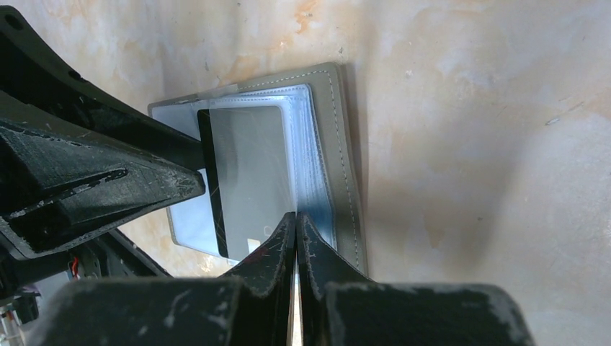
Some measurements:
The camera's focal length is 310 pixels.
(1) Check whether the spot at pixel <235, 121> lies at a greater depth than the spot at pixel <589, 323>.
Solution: yes
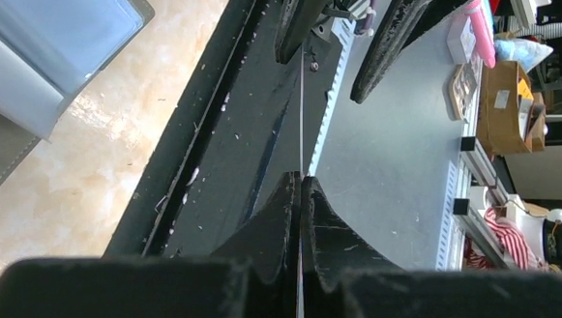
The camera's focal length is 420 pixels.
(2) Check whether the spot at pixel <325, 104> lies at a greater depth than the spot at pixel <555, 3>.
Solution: no
